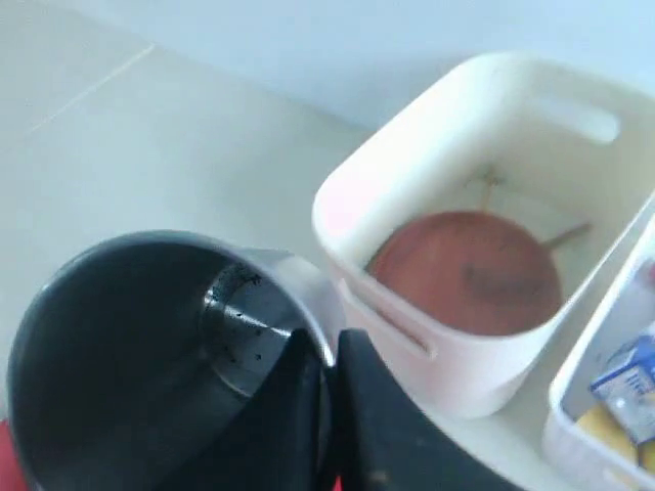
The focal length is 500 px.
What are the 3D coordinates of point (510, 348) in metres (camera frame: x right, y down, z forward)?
(0.098, 0.065, 0.270)

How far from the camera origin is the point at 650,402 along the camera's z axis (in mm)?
304

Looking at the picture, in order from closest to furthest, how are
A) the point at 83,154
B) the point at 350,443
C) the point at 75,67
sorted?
1. the point at 350,443
2. the point at 83,154
3. the point at 75,67

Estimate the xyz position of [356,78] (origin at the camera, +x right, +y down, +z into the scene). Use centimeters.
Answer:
(3.5, -16.4, 56.1)

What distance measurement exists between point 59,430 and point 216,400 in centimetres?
5.0

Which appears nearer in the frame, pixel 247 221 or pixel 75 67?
pixel 247 221

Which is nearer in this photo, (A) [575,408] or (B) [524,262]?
(A) [575,408]

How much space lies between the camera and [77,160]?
644mm

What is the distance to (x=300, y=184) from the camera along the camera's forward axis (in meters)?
0.564

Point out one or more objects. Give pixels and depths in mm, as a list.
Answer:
- brown round plate [465,271]: 430 mm
- wooden chopsticks [567,237]: 466 mm

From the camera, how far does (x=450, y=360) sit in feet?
0.979

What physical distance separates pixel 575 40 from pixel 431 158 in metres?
0.140

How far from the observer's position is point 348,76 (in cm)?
56.8

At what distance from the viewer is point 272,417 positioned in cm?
7.9

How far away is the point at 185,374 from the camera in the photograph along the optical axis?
0.160 meters

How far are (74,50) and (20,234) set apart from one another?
0.382 metres

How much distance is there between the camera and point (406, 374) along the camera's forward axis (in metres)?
0.376

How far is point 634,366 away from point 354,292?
0.567 feet
